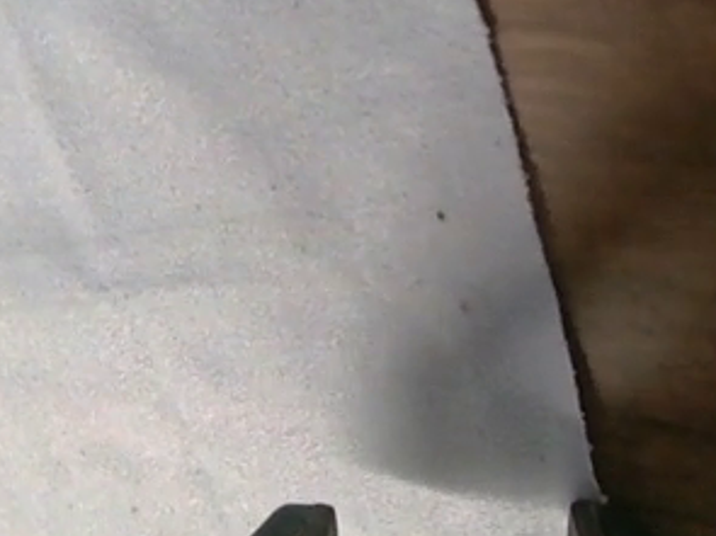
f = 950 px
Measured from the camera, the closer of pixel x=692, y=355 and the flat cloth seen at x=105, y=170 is pixel x=692, y=355.
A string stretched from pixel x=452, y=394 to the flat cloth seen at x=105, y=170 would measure 4.6 cm.
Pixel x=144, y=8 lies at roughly 9.4 cm from the camera.
